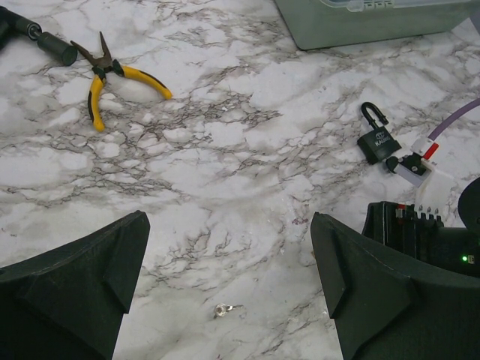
Input: Which way does the black padlock at (x=377, y=144) travel if it's shoved outward, away from the photo's middle, left or right?
Output: right
Input: If the gripper's shell got scuffed by the yellow-handled pliers at (x=103, y=64), which side, left or right in the camera's view, would the scuff least likely be on?
Output: right
Input: For a viewer looking at a mirror reflection of this photo, which item sits on the right-hand side, the black padlock at (x=377, y=144) or the yellow-handled pliers at (x=103, y=64)?
Output: the yellow-handled pliers
